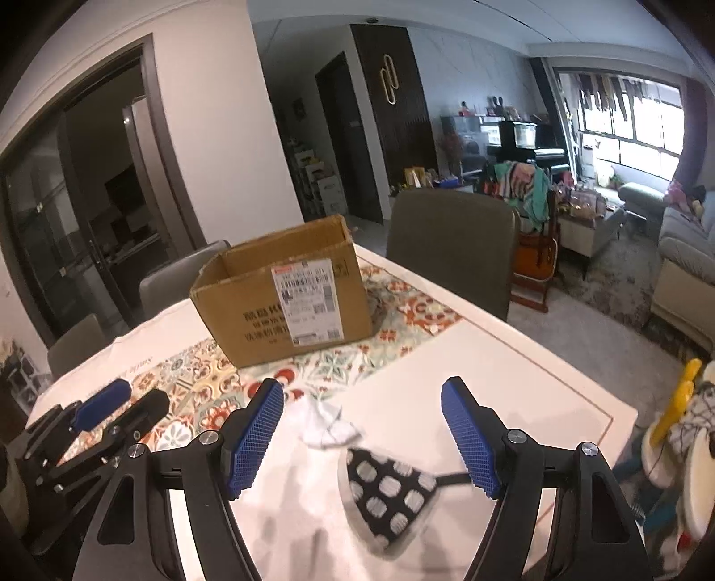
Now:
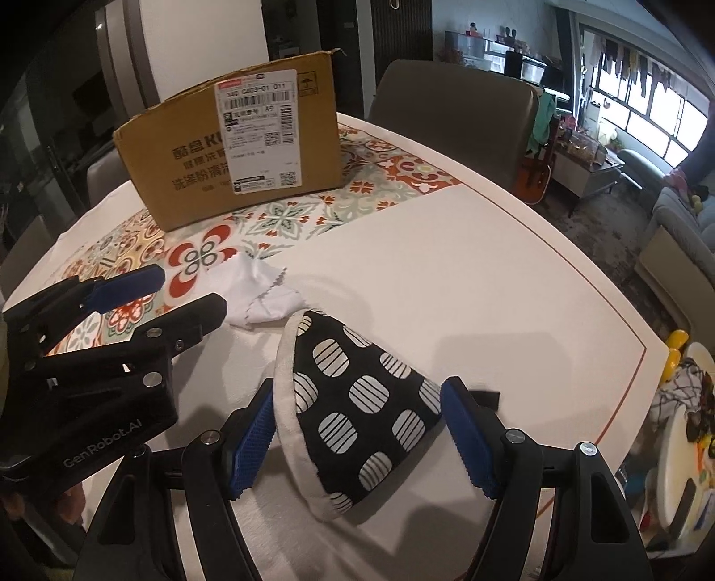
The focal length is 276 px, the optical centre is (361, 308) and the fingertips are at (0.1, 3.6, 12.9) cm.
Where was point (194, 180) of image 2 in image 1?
[261, 335]
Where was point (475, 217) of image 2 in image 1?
[473, 352]
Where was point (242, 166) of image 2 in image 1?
[299, 327]
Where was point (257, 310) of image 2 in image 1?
[327, 438]
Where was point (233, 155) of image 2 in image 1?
[291, 320]
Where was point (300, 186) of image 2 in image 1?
[342, 339]
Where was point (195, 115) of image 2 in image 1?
[259, 291]
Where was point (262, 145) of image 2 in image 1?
[312, 313]
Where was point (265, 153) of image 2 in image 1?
[315, 319]
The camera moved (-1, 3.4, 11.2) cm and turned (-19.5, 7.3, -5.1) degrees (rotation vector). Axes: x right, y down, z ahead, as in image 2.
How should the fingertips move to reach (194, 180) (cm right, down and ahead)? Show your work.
In image 1: (261, 335)
Lens distortion: too large to triangulate
Depth ≈ 22.1 cm
Right of the camera ≈ -17.0 cm
Down from the camera ≈ -13.0 cm
Offset = (right, down, depth) - fingertips = (-17.0, -13.0, 22.1) - (0.1, 3.6, 12.9) = (-17.1, -16.6, 9.2) cm
Is that point where the fingertips would close? no
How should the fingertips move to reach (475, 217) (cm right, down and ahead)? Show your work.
In image 1: (473, 352)
Lens distortion: too large to triangulate
Depth ≈ 23.7 cm
Right of the camera ≈ 10.9 cm
Down from the camera ≈ -8.6 cm
Offset = (right, down, depth) - fingertips = (10.9, -8.6, 23.7) - (0.1, 3.6, 12.9) = (10.8, -12.2, 10.8) cm
Is that point where the fingertips would close? no
